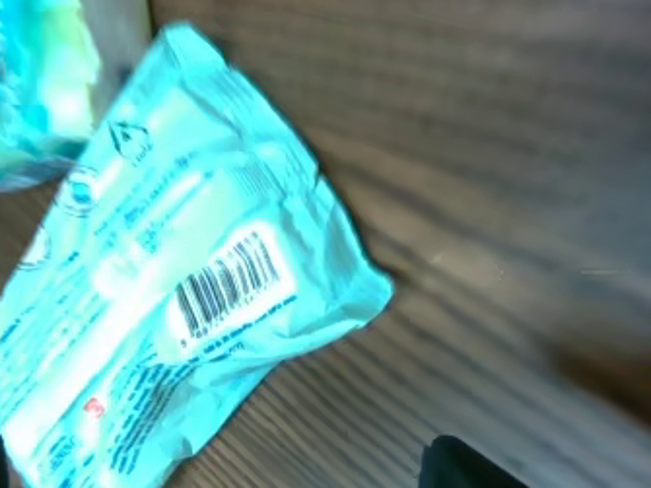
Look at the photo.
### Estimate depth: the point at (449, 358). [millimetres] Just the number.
130

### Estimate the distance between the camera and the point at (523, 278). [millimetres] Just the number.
121

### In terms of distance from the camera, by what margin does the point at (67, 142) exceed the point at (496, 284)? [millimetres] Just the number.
29

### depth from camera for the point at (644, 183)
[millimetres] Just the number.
110

